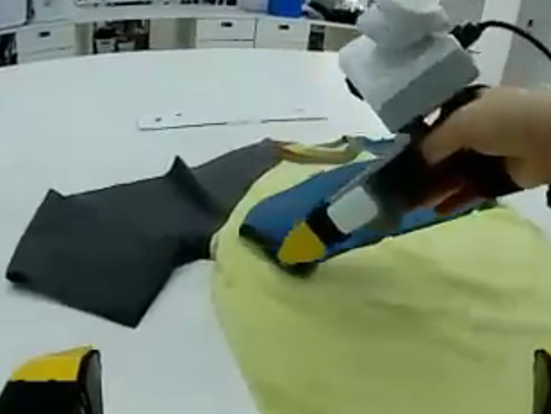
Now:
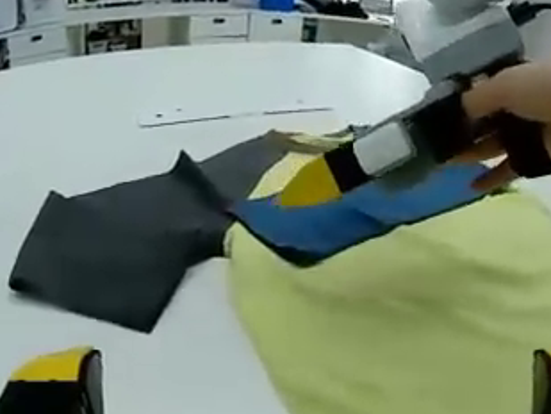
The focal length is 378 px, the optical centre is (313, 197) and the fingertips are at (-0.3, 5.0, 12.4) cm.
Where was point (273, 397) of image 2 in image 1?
[246, 396]
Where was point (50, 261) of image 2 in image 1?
[46, 256]
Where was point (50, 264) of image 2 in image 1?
[46, 260]
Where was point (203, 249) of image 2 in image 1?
[191, 251]
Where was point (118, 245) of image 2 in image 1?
[111, 244]
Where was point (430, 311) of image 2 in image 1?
[408, 321]
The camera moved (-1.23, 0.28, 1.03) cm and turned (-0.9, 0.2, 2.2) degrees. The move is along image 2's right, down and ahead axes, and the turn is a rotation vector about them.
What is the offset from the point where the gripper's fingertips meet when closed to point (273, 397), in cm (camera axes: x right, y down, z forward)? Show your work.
Same point in image 1: (246, 396)
Lens distortion: too large to triangulate
Depth by eye: about 17.9 cm
Right of the camera: about -2.1 cm
Down from the camera: about 10.6 cm
Offset = (right, down, depth) - fingertips = (-2.1, 10.6, 17.9) - (-0.3, 5.0, 12.4) = (-1.8, 5.6, 5.5) cm
Between the fingers? no
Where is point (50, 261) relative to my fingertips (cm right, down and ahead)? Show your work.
Same point in image 1: (46, 256)
Lens distortion: too large to triangulate
Depth by eye: about 22.1 cm
Right of the camera: about -18.9 cm
Down from the camera: about 4.6 cm
Offset = (right, down, depth) - fingertips = (-18.9, 4.6, 22.1) - (-0.3, 5.0, 12.4) = (-18.6, -0.4, 9.7) cm
Between the fingers? no
